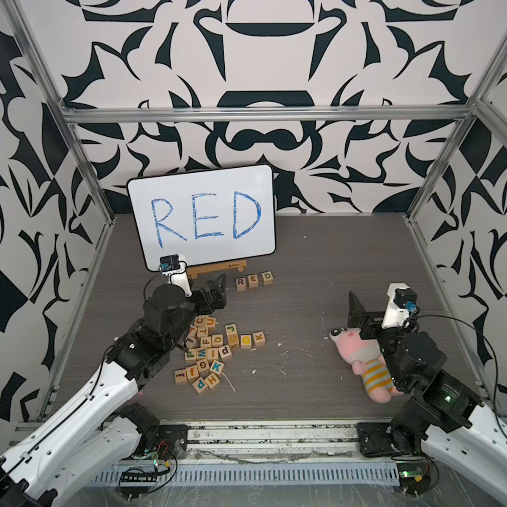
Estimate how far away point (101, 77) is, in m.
0.875
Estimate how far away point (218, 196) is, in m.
0.938
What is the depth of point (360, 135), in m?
1.024
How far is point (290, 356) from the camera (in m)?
0.893
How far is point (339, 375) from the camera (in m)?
0.857
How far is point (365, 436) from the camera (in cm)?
75.9
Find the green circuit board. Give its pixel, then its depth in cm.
(410, 474), 72.2 cm
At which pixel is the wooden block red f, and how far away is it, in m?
(192, 372), 0.831 m
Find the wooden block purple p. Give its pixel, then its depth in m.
(225, 352), 0.866 m
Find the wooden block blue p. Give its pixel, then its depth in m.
(200, 384), 0.818 m
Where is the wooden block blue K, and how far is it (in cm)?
(216, 366), 84.2 cm
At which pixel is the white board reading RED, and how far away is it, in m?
(194, 219), 0.953 m
